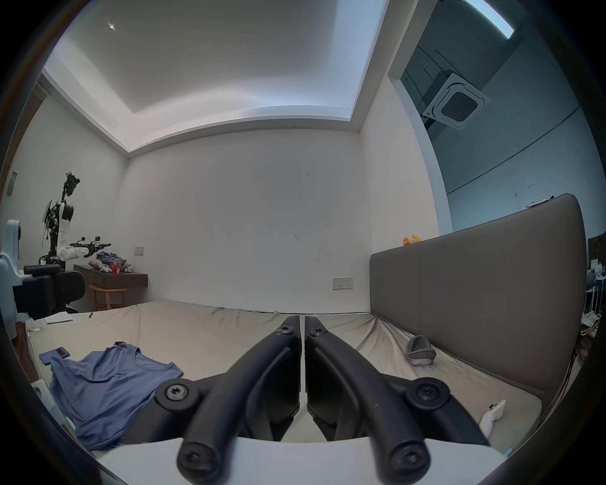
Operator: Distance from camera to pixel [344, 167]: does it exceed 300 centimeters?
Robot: No.
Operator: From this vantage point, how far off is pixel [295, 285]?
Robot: About 148 centimeters.
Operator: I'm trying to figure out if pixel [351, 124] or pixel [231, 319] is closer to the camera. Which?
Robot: Pixel [231, 319].
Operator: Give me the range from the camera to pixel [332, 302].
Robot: About 147 centimeters.
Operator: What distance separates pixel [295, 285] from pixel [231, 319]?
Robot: About 59 centimeters.
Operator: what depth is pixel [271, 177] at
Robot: About 163 centimeters.
